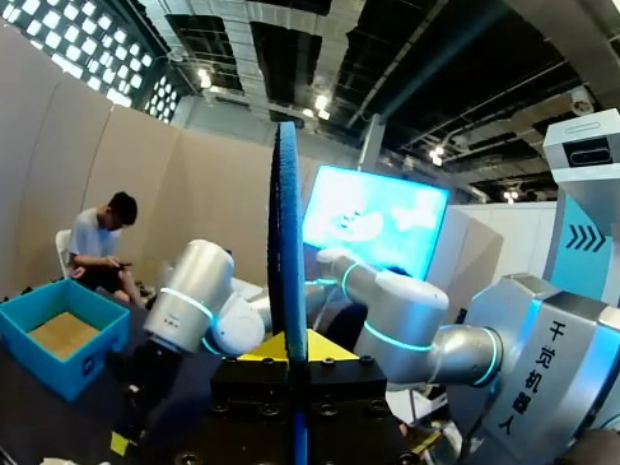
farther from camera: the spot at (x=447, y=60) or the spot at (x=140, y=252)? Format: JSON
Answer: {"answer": "spot at (x=447, y=60)"}
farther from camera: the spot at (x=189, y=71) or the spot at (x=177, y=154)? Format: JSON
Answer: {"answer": "spot at (x=189, y=71)"}
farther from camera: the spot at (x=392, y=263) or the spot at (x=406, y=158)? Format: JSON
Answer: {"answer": "spot at (x=406, y=158)"}
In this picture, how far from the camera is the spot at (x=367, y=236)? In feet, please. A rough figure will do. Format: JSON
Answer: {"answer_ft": 6}
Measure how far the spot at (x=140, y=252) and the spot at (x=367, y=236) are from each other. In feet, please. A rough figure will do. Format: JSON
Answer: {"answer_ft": 8}
